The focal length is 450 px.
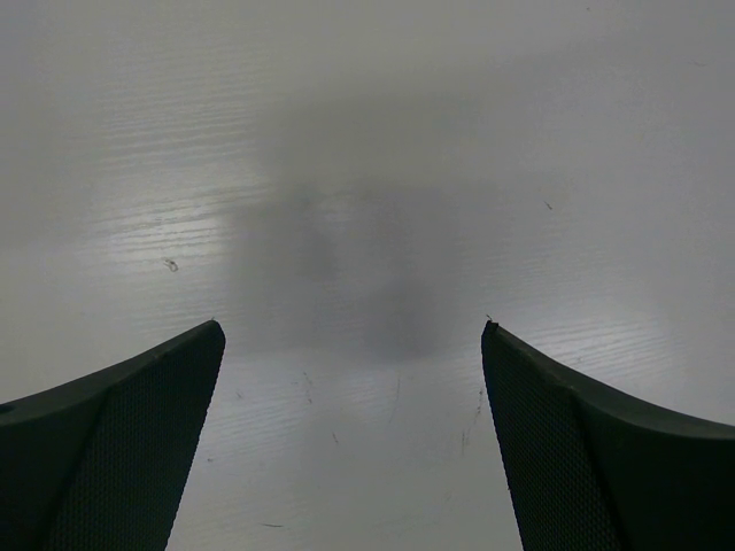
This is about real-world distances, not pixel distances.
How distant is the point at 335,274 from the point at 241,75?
114 millimetres

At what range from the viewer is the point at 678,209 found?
28.1 cm

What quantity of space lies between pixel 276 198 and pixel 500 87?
0.138m

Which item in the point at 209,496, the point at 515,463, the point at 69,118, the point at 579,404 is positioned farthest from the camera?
the point at 209,496

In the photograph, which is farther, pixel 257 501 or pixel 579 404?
pixel 257 501

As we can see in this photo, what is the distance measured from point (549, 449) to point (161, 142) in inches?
8.71

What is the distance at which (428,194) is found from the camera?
0.253 meters

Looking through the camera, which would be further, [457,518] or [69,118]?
[457,518]

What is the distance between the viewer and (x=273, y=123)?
0.233 m

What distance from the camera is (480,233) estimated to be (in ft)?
0.861

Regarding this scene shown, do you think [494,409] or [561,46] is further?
[561,46]

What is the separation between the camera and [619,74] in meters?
0.259

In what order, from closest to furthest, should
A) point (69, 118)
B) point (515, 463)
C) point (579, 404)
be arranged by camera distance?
point (579, 404) → point (515, 463) → point (69, 118)

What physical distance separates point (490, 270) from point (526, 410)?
6.69 inches

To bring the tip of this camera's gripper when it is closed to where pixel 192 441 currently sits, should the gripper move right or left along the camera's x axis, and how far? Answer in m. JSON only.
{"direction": "left", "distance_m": 0.043}

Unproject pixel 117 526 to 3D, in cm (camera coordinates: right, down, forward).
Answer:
(-4.9, 4.9, 8.8)

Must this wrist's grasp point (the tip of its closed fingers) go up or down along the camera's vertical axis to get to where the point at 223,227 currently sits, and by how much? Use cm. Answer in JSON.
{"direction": "up", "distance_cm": 4.4}

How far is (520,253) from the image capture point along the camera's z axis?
26.9cm

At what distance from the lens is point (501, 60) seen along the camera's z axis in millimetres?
247

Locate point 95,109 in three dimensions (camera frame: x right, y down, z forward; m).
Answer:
(-0.133, -0.084, 0.219)

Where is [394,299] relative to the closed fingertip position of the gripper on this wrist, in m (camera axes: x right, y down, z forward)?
(0.022, -0.006, 0.112)

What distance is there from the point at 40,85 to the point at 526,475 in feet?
0.861

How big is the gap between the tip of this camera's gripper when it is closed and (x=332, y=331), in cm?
11.1

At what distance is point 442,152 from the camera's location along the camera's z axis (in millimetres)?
250

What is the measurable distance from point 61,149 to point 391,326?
0.193 meters

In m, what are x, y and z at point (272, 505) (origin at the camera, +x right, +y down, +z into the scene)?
(-0.058, 0.138, 0.273)

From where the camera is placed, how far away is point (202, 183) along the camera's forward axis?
0.233m
